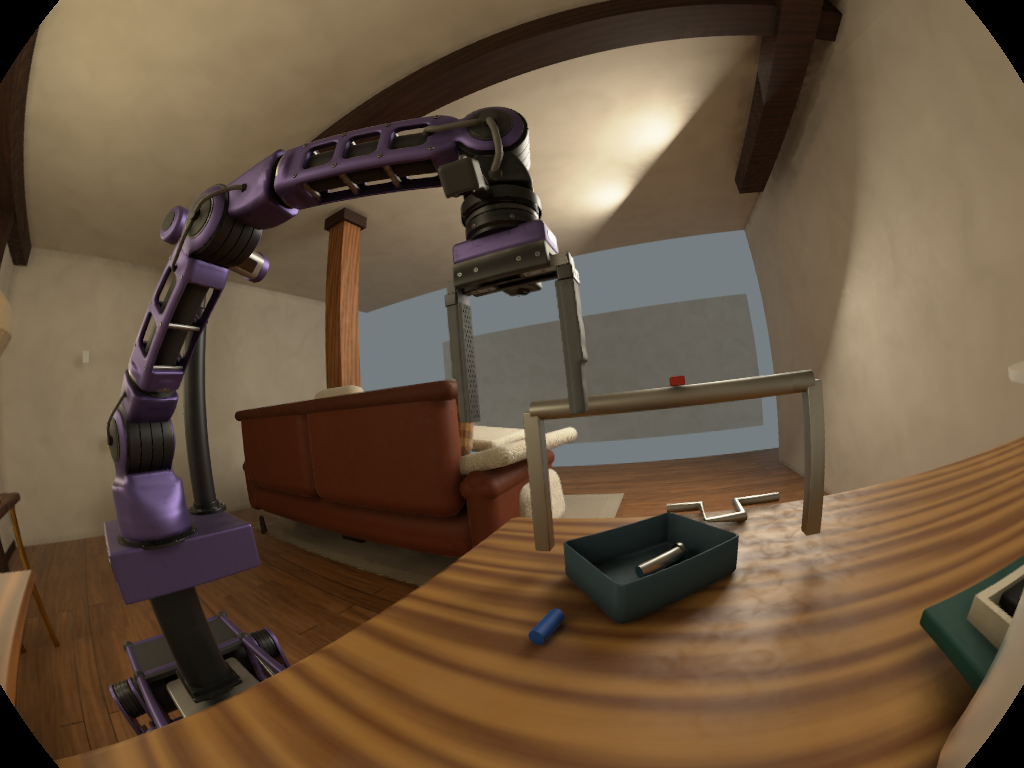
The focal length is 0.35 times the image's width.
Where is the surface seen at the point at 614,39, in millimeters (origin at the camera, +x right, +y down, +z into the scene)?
(507, -1704, 1130)

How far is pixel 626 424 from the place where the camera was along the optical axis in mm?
7896

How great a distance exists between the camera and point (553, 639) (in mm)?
256

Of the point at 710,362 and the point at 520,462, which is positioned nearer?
the point at 520,462

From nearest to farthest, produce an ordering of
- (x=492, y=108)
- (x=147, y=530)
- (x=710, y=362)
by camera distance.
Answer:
(x=492, y=108) → (x=147, y=530) → (x=710, y=362)

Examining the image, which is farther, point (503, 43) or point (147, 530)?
point (503, 43)

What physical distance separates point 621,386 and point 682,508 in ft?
25.48

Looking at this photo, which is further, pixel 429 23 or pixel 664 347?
pixel 664 347

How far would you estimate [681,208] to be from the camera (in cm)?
330.4

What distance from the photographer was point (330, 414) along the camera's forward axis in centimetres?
204.5

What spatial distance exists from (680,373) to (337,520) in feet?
24.10

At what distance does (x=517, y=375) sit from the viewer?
9.00 metres

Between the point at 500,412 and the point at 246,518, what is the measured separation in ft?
21.98

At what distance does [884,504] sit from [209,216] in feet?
3.15

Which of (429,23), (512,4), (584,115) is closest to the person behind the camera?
(512,4)

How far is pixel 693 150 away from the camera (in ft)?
7.48

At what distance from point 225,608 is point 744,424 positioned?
877.7 cm

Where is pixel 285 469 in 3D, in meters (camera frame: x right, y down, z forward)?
(-1.722, 0.650, 2.292)

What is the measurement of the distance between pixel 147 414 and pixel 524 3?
214.4cm

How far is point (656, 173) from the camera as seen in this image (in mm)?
2680

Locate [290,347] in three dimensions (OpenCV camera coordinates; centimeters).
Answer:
(-326.7, -53.8, 456.7)

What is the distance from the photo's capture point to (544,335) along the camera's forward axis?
8.73 metres

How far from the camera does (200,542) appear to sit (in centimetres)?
36.4
